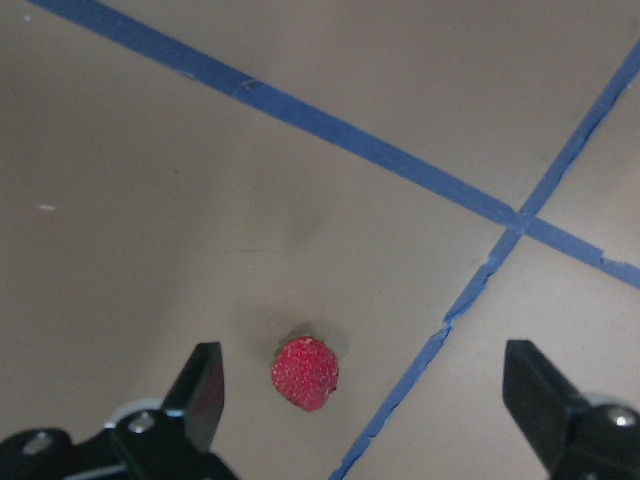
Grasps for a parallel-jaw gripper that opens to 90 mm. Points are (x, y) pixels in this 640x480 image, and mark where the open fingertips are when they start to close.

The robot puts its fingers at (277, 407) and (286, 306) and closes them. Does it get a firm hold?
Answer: Yes

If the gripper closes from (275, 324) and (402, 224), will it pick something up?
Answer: No

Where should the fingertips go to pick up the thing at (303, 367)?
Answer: [[247, 370], [355, 348]]

